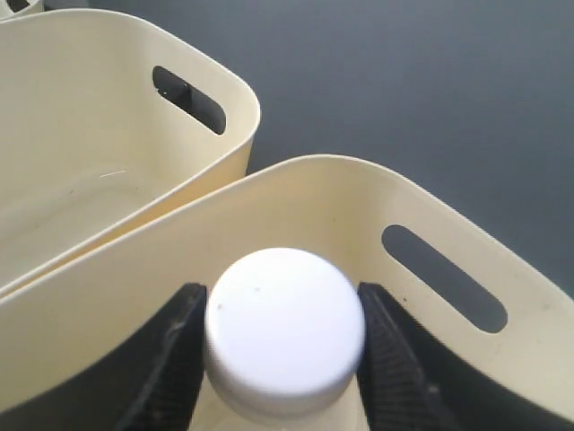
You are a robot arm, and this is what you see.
- The surface at x=318, y=186 vs the white cap near x=284, y=324, which is nearer the lens?
[1] the surface at x=318, y=186 [2] the white cap near x=284, y=324
- 2
- Tell me the distance from the camera to the surface at x=396, y=332.
[1] 91mm [2] 62mm [3] 132mm
- 1
- Is the surface at x=39, y=22 or is the surface at x=204, y=40 the farther one from the camera?
[1] the surface at x=39, y=22 [2] the surface at x=204, y=40
- 2
- Depth estimate for the surface at x=403, y=300, please.
[1] 95mm [2] 162mm [3] 477mm [4] 278mm
- 4
- The surface at x=360, y=383 — depth?
[1] 113mm [2] 232mm
- 1
- The surface at x=471, y=403 is how far from the camera?
[1] 16mm [2] 33mm [3] 138mm [4] 67mm
- 4
